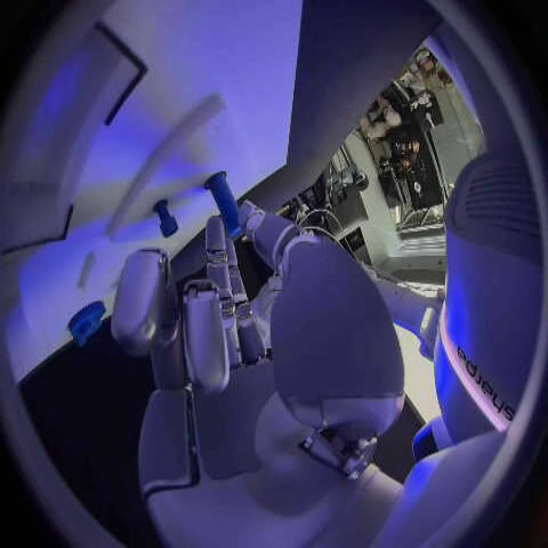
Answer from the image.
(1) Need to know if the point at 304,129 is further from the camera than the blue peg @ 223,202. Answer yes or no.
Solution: Yes
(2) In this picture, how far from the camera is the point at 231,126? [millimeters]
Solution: Somewhere near 81 millimeters.
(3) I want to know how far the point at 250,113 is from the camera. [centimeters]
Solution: 8.2 centimeters or so.
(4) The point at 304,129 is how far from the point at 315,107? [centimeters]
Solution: It's about 3.1 centimeters.
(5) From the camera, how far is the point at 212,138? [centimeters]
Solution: Looks like 7.9 centimeters.
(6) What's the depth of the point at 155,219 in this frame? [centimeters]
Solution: Close to 10.4 centimeters.
